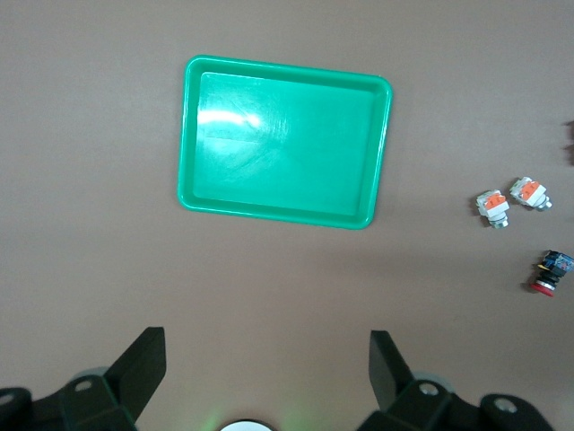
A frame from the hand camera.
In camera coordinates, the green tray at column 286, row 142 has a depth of 59.7 cm.
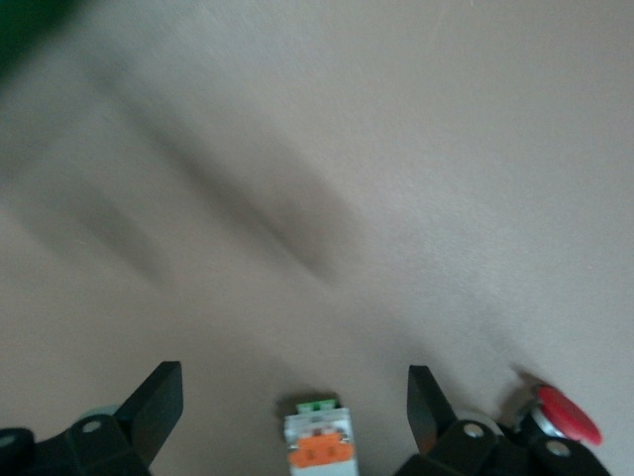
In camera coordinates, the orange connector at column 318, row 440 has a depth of 21.4 cm.
